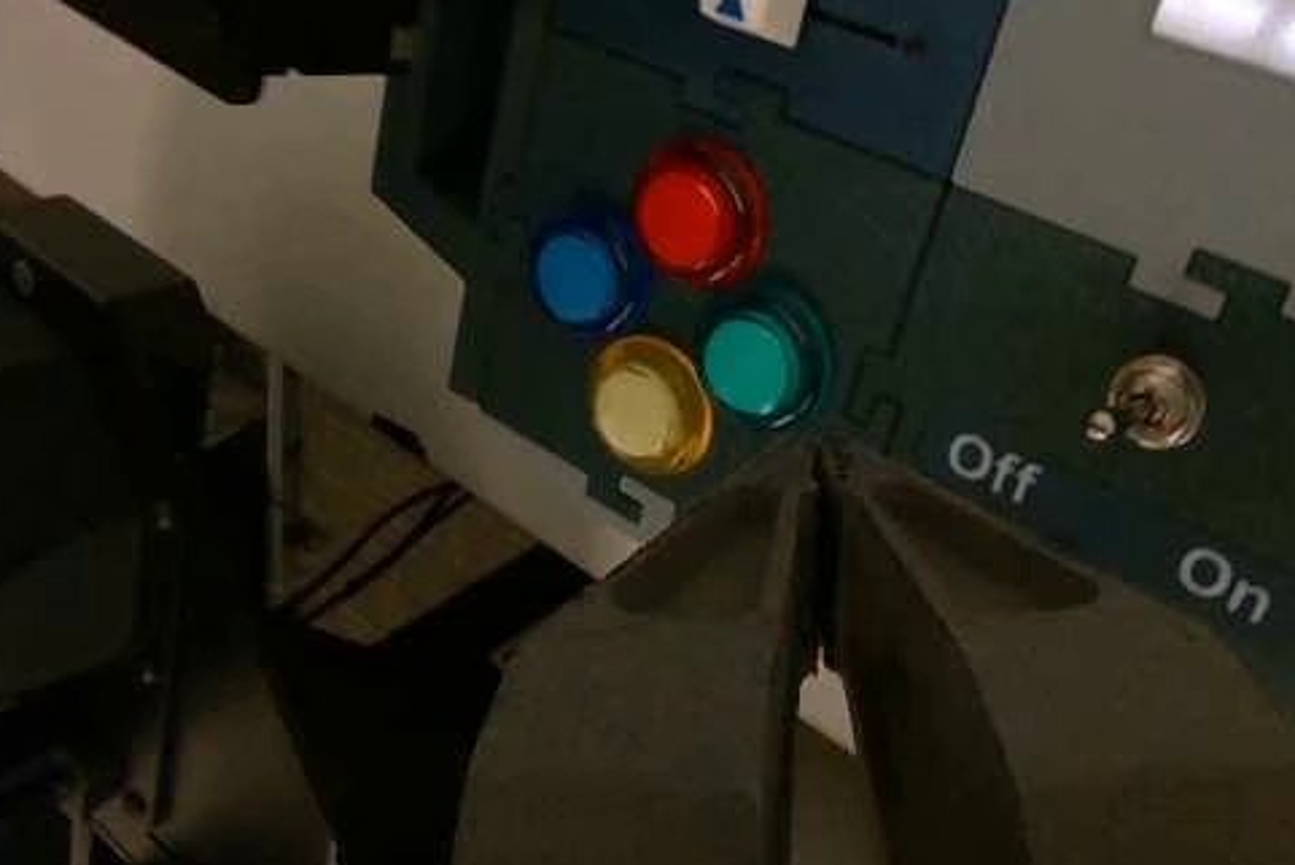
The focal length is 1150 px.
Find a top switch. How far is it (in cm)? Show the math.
Location: (1156, 402)
Endpoints: (1105, 394), (1205, 411)
Span in pixels = √((1205 - 1105)² + (411 - 394)²) = 101 px
True span ≈ 1.7 cm
Distance = focal length · true span / span in pixels = 1150 · 1.7 / 101 = 19.4 cm
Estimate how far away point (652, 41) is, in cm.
24.5
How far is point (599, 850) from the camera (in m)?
0.069
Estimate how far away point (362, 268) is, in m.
0.421
